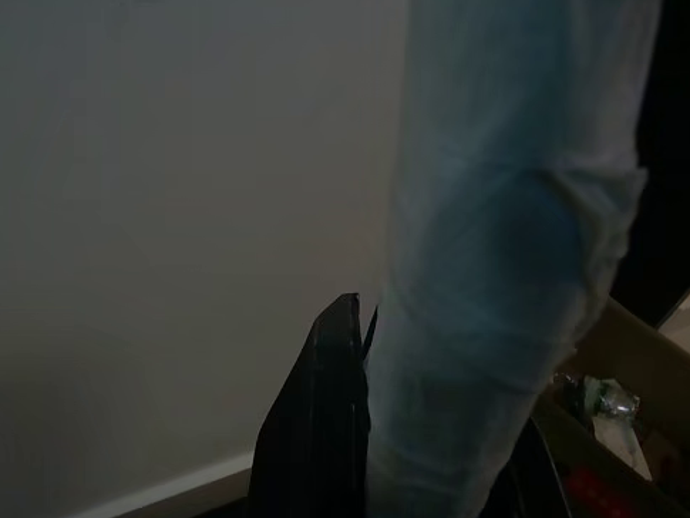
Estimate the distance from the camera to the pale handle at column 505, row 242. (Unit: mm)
65

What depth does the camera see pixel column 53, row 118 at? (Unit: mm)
320

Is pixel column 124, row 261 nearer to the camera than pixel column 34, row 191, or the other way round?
pixel column 34, row 191

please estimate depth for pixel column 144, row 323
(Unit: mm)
460

